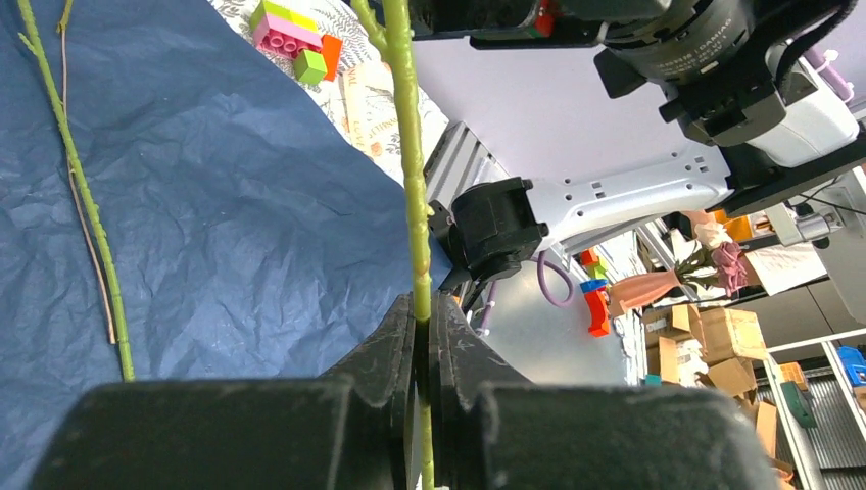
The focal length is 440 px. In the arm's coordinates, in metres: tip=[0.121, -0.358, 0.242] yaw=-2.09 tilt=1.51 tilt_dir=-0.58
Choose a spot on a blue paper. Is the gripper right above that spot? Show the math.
Blue paper: pixel (253, 213)
Where the gripper would land: (192, 424)
Error right in the image ≈ -0.005 m (as if seen from straight overhead; perspective puts the point's pixel right of the landing spot)
Error up in the image ≈ 0.170 m
Image right, in the arm's axes = (cos(yaw), sin(yaw)) = (cos(-2.09), sin(-2.09)) = (-0.496, -0.868)
Image up, in the arm's axes = (-sin(yaw), cos(yaw)) = (0.868, -0.496)
Move = error right · image right + error up · image up = -0.005 · (-0.496, -0.868) + 0.170 · (0.868, -0.496) = (0.150, -0.080) m
Goal = tip + move = (0.121, -0.358) + (0.150, -0.080) = (0.271, -0.438) m
Length of the move = √(0.150² + (-0.080)²) = 0.170 m
Lined up (within 0.02 m)? 0.170 ≥ 0.02, so no
